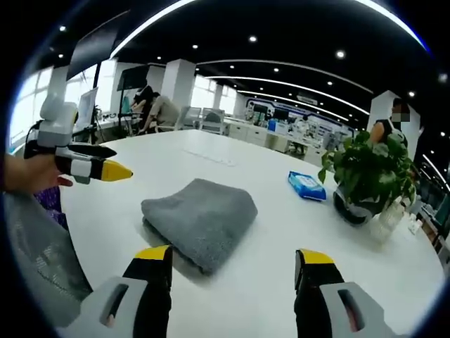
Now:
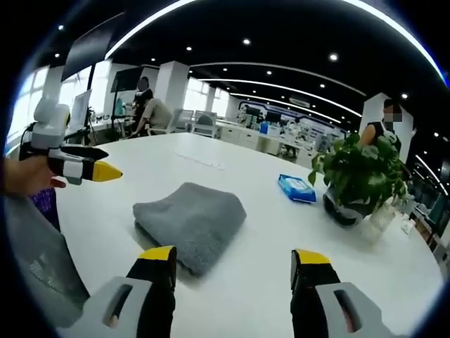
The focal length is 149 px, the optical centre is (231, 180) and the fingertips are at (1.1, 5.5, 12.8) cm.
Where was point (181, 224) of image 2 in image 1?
[192, 221]
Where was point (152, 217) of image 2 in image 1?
[161, 214]
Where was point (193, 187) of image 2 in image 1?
[204, 183]
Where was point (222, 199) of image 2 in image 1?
[234, 196]
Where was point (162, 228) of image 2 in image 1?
[172, 225]
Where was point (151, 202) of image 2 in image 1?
[160, 198]
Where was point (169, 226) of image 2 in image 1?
[179, 223]
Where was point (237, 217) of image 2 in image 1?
[249, 214]
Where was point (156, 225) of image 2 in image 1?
[166, 222]
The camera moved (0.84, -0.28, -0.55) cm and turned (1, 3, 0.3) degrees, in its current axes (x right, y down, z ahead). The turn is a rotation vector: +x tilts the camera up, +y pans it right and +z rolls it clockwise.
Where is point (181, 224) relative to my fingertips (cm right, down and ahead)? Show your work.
Match in image 1: (192, 221)
Lens distortion: small
Without the rotation = (192, 221) rotated by (-1, -3, -0.3) degrees = (184, 225)
Parallax in x = 184 - 181 = 3 px, too small to triangulate
Estimated depth: about 22.6 cm
Right of the camera: about -8.3 cm
Down from the camera: about 7.2 cm
From the fingertips = (right, down, depth) - fingertips = (-8.3, 7.2, 22.6) - (1.1, 5.5, 12.8) = (-9.4, 1.7, 9.8) cm
Between the fingers? no
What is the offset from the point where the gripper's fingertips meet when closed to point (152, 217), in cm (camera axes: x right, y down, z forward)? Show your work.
Match in image 1: (161, 214)
Lens distortion: too large to triangulate
Estimated depth: about 22.2 cm
Right of the camera: about -13.6 cm
Down from the camera: about 6.5 cm
From the fingertips = (right, down, depth) - fingertips = (-13.6, 6.5, 22.2) - (1.1, 5.5, 12.8) = (-14.7, 1.0, 9.4) cm
Between the fingers? no
